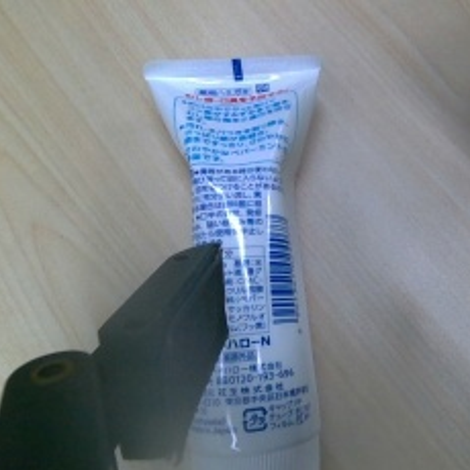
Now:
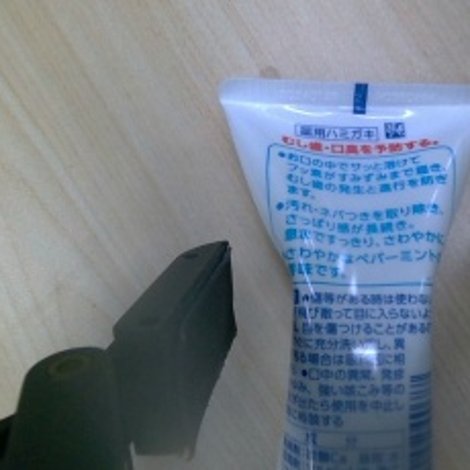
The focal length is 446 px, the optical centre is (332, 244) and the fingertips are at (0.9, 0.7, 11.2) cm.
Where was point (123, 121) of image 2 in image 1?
[80, 107]
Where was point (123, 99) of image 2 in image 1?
[80, 92]
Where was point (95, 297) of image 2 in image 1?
[61, 230]
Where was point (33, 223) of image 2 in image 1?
[14, 183]
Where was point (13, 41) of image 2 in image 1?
out of view
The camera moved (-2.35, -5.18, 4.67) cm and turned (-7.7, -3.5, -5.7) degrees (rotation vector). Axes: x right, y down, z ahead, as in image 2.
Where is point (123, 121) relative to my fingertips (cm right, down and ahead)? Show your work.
In image 1: (80, 107)
Lens distortion: small
With the camera's turn undone = (80, 107) rotated by (7.7, 3.5, 5.7) degrees = (120, 20)
Disparity in y = 20 − 121 = -101 px
Pixels from centre = 20 − 244 = -224 px
Depth = (focal length × move down − pixels from centre × move ahead) ÷ disparity = (446 × (-5.18) − (-224) × 4.67) ÷ (-101) = (-2310.28 − (-1046.08)) ÷ (-101) = -1264.2 ÷ (-101) = 12.5 cm
Right of the camera = (x − centre x) × depth ÷ focal length = (123 − 332) × 12.5 ÷ 446 = -5.9 cm
Down from the camera = (y − centre y) × depth ÷ focal length = (121 − 244) × 12.5 ÷ 446 = -3.4 cm
Offset = (right, down, depth) − fingertips = (-5.9, -3.4, 12.5) − (0.9, 0.7, 11.2) = (-6.8, -4.1, 1.3) cm
If I closed now, would that point be between the fingertips? no
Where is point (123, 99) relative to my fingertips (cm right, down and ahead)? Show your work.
In image 1: (80, 92)
Lens distortion: small
With the camera's turn undone = (80, 92) rotated by (7.7, 3.5, 5.7) degrees = (121, 3)
Disparity in y = 3 − 99 = -96 px
Pixels from centre = 3 − 244 = -241 px
Depth = (focal length × move down − pixels from centre × move ahead) ÷ disparity = (446 × (-5.18) − (-241) × 4.67) ÷ (-96) = (-2310.28 − (-1125.47)) ÷ (-96) = -1184.81 ÷ (-96) = 12.3 cm
Right of the camera = (x − centre x) × depth ÷ focal length = (123 − 332) × 12.3 ÷ 446 = -5.8 cm
Down from the camera = (y − centre y) × depth ÷ focal length = (99 − 244) × 12.3 ÷ 446 = -4.0 cm
Offset = (right, down, depth) − fingertips = (-5.8, -4.0, 12.3) − (0.9, 0.7, 11.2) = (-6.7, -4.7, 1.1) cm
If I closed now, would that point be between the fingertips? no
